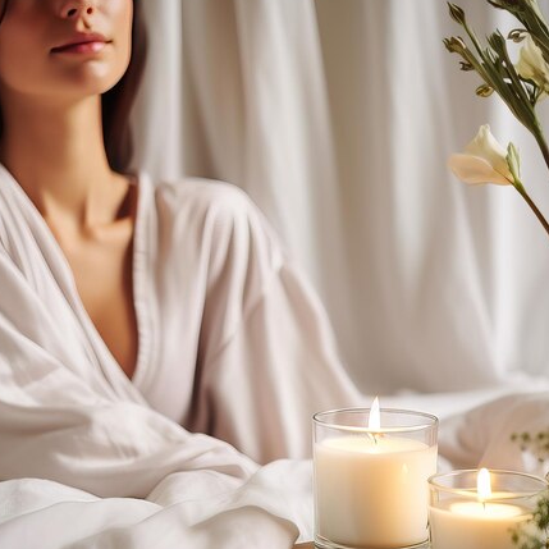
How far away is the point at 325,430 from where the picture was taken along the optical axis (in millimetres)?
930

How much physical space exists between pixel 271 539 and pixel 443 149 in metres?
0.87

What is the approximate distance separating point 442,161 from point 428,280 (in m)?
0.18

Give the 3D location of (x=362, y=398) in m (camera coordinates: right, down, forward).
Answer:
(0.12, 0.17, 1.52)

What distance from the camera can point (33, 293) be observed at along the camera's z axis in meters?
1.26

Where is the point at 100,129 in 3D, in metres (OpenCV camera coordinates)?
(-0.23, -0.19, 1.43)

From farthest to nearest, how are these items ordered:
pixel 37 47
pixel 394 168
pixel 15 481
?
pixel 394 168, pixel 37 47, pixel 15 481

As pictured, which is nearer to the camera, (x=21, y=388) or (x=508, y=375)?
(x=21, y=388)

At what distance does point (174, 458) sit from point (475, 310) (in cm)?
60

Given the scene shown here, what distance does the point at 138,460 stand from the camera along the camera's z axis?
3.92 ft

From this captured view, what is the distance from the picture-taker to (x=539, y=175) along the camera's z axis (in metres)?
1.68

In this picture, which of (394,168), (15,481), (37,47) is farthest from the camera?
(394,168)

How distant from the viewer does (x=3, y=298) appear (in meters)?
1.25

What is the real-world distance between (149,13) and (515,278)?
683 millimetres

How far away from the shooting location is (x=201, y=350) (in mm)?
1433

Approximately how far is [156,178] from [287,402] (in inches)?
14.2

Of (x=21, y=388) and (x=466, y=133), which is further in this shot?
(x=466, y=133)

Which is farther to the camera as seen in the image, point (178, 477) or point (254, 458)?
point (254, 458)

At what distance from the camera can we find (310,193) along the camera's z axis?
1.58 metres

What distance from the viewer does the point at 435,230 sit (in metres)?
1.62

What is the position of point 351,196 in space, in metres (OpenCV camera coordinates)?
(0.11, -0.12, 1.61)

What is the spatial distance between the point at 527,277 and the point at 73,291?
736 millimetres

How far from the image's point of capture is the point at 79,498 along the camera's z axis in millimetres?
1092
